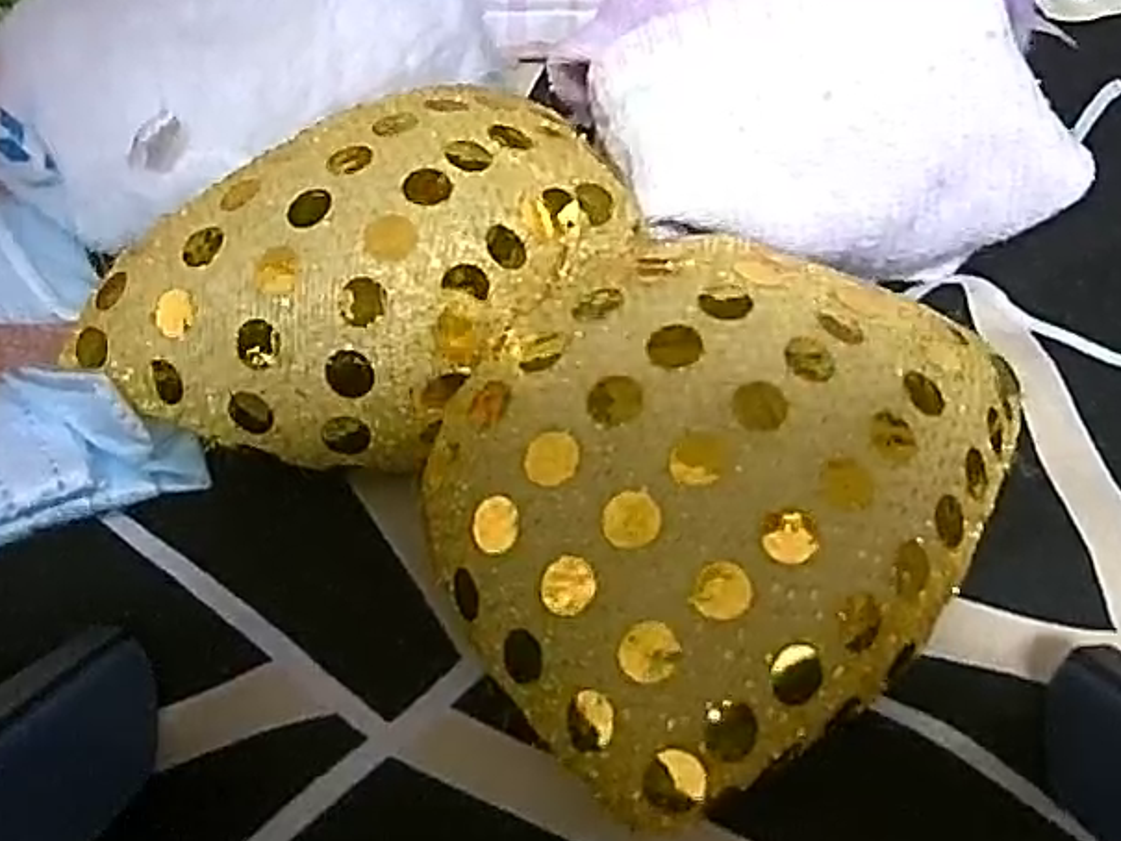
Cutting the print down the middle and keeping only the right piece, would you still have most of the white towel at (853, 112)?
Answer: yes
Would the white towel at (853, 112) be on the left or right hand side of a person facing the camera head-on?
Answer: left
